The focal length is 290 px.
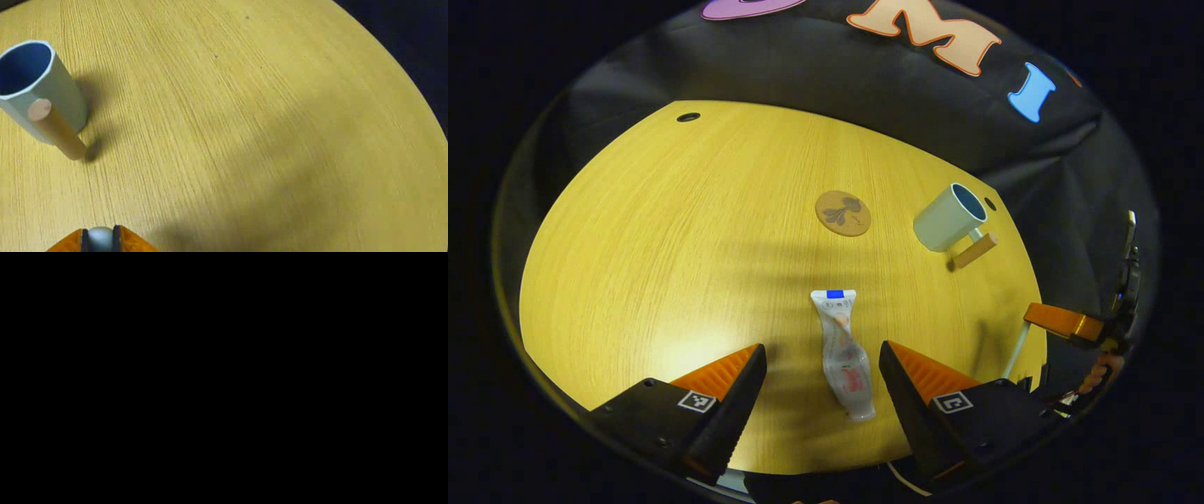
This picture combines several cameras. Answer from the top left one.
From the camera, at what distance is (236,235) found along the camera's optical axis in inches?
8.96

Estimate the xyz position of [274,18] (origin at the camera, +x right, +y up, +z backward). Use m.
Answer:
(0.085, 0.165, -0.377)

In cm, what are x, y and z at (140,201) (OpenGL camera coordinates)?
(-7.0, -7.8, -23.7)

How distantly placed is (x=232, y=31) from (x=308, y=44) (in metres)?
0.10

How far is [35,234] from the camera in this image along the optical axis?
20.8cm

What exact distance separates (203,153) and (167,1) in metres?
0.28

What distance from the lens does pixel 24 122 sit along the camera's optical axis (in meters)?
0.21

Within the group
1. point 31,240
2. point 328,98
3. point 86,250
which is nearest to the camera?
point 86,250

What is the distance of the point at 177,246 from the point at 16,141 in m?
0.23

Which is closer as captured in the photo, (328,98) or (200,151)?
(200,151)

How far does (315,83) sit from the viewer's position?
1.047ft

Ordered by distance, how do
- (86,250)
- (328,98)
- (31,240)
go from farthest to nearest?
(328,98) → (31,240) → (86,250)

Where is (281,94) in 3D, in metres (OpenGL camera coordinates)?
(0.065, 0.037, -0.307)

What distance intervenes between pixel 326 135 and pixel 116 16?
344 mm

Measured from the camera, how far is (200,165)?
0.850 feet

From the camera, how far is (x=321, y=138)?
283 mm

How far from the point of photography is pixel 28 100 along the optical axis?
0.19 meters

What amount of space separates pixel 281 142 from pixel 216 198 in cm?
8.9

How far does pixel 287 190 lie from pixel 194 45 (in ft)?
0.72

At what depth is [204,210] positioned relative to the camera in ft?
0.78

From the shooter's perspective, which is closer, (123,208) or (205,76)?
(123,208)

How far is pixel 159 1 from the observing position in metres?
0.39

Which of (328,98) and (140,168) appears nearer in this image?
(140,168)
